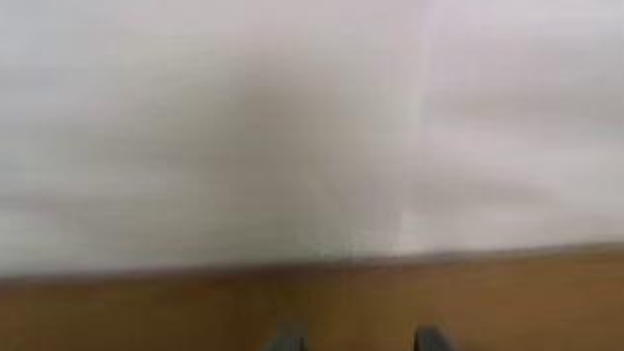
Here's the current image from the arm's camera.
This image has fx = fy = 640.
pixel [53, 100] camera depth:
36.5 cm
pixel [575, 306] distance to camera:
47.0 cm
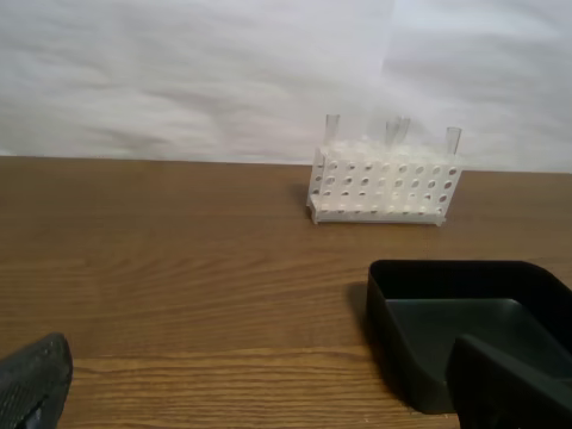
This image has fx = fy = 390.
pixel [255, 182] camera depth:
57.6 cm
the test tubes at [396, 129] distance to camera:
65.0 cm
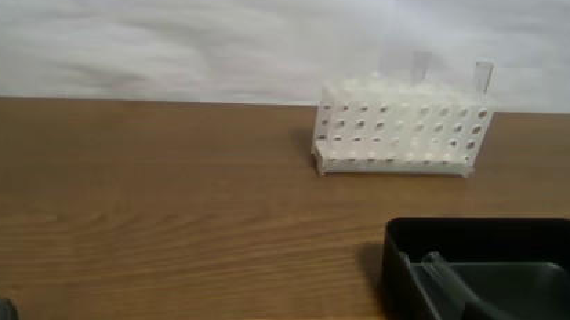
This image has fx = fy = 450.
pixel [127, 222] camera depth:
37.9 cm
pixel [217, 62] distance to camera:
60.3 cm
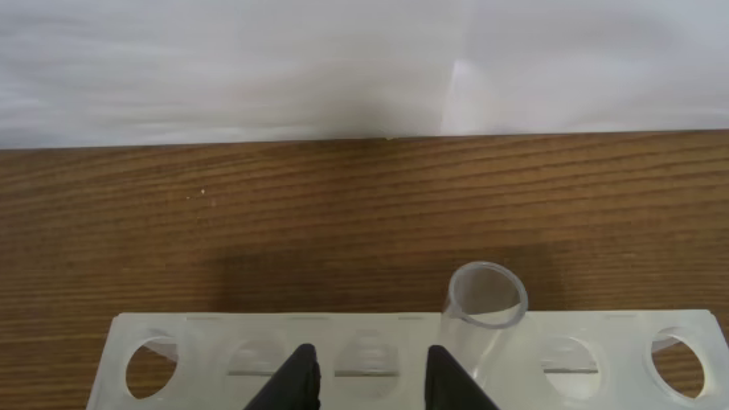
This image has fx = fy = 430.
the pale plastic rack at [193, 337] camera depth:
12.6 cm
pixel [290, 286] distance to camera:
23.0 cm
